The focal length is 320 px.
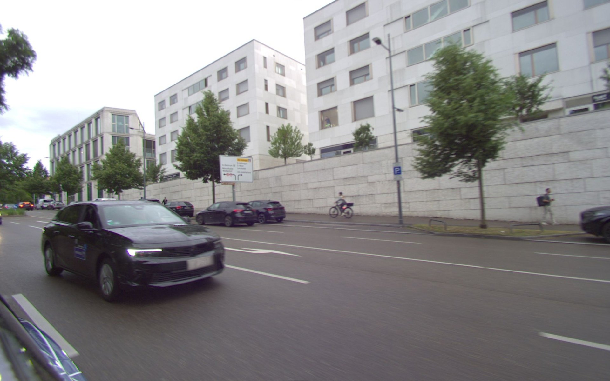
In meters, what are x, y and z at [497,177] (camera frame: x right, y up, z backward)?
(11.32, 0.64, -18.18)

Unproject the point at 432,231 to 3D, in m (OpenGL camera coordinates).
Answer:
(5.76, -1.78, -13.81)

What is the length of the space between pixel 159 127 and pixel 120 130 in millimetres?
18563

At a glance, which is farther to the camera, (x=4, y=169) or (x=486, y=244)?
(x=4, y=169)

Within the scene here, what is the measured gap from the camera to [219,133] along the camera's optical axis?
25.4 metres

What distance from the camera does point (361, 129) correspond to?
2936 cm

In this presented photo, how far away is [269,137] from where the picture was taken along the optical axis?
40.0 m

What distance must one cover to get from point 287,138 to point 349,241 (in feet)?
84.0

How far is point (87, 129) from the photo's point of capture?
6352cm

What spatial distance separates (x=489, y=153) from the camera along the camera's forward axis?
42.4 feet

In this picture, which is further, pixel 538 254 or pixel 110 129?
pixel 110 129

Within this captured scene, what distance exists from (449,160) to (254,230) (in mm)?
9713

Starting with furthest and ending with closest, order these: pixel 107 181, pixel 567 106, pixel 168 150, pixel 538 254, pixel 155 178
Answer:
1. pixel 168 150
2. pixel 155 178
3. pixel 107 181
4. pixel 567 106
5. pixel 538 254

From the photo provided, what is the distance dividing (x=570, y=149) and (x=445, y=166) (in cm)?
822

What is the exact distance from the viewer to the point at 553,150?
16655mm

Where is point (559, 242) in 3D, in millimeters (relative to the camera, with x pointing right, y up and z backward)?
(8694, -1737, -10611)

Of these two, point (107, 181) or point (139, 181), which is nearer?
point (107, 181)

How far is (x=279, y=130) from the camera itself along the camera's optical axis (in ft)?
137

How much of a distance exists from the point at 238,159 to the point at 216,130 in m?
2.77

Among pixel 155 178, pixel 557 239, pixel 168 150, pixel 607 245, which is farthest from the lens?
pixel 168 150

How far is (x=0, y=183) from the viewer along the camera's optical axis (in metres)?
34.9

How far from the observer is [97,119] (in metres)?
60.2

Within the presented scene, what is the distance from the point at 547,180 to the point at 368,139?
1144cm
